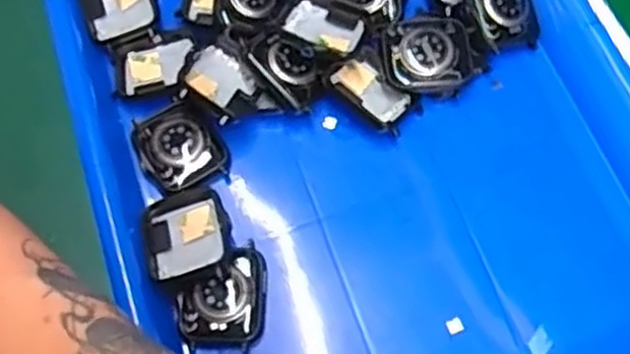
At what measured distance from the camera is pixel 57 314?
0.825ft

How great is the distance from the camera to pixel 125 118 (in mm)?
365

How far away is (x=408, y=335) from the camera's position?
33.1 centimetres

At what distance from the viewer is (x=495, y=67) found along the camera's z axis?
1.253ft

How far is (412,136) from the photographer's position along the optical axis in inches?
14.69

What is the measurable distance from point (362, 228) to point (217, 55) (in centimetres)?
10.9

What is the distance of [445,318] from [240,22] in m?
0.170

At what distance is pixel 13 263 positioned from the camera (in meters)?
0.269

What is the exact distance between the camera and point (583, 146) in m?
0.378

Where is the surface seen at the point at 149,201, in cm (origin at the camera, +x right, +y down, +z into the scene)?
(-7.7, 1.1, 34.8)

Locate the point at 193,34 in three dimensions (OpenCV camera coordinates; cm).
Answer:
(-6.2, -7.3, 37.9)

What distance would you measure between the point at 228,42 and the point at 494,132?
13.7 centimetres

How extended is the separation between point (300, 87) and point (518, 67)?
0.363 ft

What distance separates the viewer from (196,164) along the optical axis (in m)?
0.354

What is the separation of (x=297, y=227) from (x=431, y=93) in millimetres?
92

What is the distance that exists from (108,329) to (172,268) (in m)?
0.084

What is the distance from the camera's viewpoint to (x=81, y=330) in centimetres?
24.5

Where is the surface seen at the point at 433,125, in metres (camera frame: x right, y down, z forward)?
(0.057, -0.025, 0.375)
